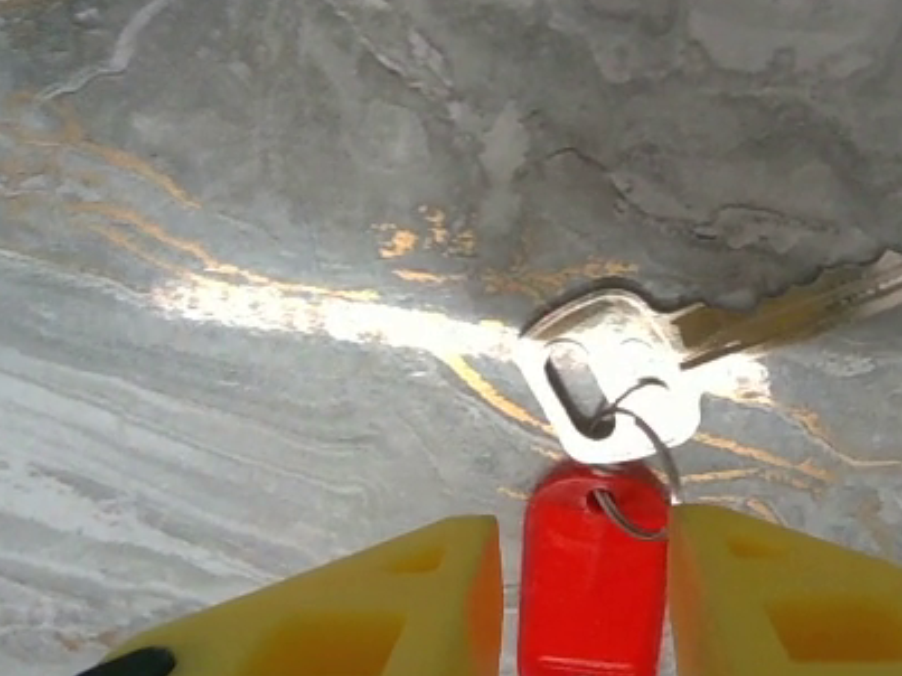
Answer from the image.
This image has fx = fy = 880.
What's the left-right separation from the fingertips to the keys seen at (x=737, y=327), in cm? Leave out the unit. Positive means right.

+2.0

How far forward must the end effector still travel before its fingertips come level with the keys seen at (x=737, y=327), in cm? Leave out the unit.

2.8

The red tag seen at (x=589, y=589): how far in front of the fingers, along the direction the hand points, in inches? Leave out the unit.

0.8

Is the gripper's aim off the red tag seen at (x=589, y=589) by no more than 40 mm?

Yes

